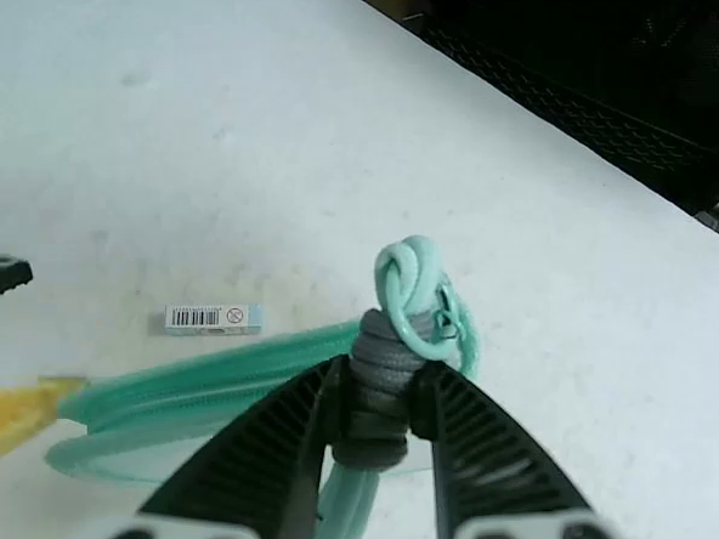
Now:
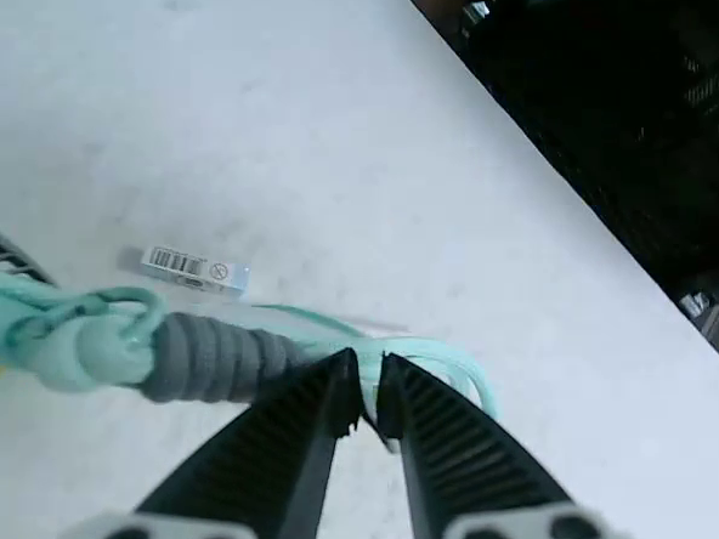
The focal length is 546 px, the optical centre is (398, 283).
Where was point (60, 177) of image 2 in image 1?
[77, 270]
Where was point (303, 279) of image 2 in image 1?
[315, 300]
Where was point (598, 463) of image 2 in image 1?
[648, 399]
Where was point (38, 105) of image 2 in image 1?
[41, 210]
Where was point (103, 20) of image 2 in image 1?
[76, 112]
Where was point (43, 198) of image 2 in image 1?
[67, 293]
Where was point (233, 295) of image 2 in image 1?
[255, 333]
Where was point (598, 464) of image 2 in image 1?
[649, 400]
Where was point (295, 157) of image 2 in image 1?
[281, 185]
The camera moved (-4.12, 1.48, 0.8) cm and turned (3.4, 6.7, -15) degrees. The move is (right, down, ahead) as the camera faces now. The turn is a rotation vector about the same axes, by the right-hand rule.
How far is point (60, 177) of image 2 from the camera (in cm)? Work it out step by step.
Match in image 1: (77, 270)
Lens distortion: small
Corrected for the turn = (77, 270) rotated by (-3.4, -6.7, 15) degrees = (-2, 205)
Parallax in x = -2 - 60 = -62 px
Pixels from centre = -2 - 398 = -400 px
Depth = (focal length × move right - pixels from centre × move ahead) / parallax = (546 × (-4.12) - (-400) × 0.8) / (-62) = (-2249.52 - (-320)) / (-62) = -1929.52 / (-62) = 31.1 cm
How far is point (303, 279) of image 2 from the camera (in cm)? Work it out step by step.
Match in image 1: (315, 300)
Lens distortion: small
Corrected for the turn = (315, 300) rotated by (-3.4, -6.7, 15) degrees = (243, 302)
Parallax in x = 243 - 303 = -60 px
Pixels from centre = 243 - 398 = -155 px
Depth = (focal length × move right - pixels from centre × move ahead) / parallax = (546 × (-4.12) - (-155) × 0.8) / (-60) = (-2249.52 - (-124)) / (-60) = -2125.52 / (-60) = 35.4 cm
